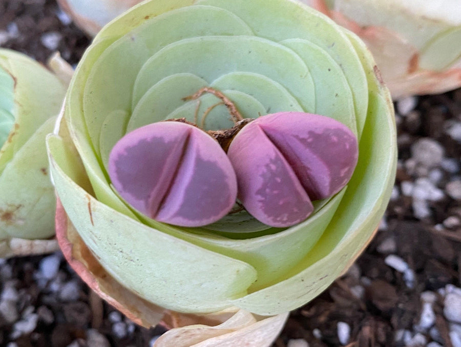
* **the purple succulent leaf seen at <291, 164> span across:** 2cm.
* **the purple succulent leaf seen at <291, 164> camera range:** 11cm.
